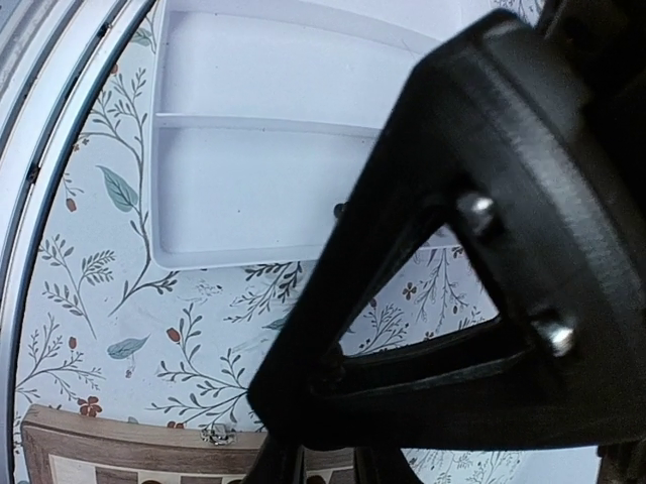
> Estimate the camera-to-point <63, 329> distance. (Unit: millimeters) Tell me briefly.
In camera coordinates, point <63, 329> has a depth of 169 millimetres.
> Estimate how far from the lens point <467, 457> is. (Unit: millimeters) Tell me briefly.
In camera coordinates, point <467, 457> has a depth of 364 millimetres.
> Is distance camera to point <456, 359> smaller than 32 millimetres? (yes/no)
no
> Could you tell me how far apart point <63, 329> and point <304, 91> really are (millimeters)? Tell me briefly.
distance from point <63, 329> to point <304, 91> is roughly 223 millimetres
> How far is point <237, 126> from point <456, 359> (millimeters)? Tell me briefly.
A straight line from point <237, 126> to point <456, 359> would be 181 millimetres long.
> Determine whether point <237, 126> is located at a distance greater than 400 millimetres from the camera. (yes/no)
no
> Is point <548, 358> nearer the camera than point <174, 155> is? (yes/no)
yes
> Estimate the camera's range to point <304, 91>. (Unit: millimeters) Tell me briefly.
The distance from the camera to point <304, 91> is 216 millimetres.
